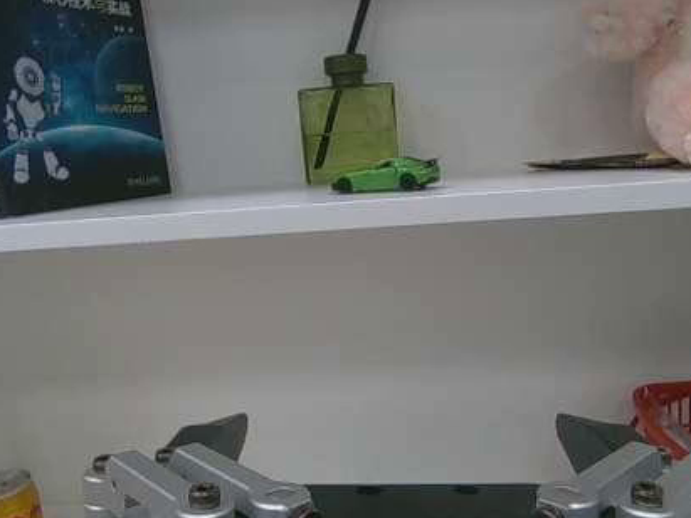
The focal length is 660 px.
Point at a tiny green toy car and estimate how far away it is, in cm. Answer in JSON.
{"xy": [394, 174], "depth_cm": 47.4}
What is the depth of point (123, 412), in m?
0.729
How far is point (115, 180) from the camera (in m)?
0.593
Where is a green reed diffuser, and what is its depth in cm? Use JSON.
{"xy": [350, 115], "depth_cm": 61.3}
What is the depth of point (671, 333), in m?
0.679
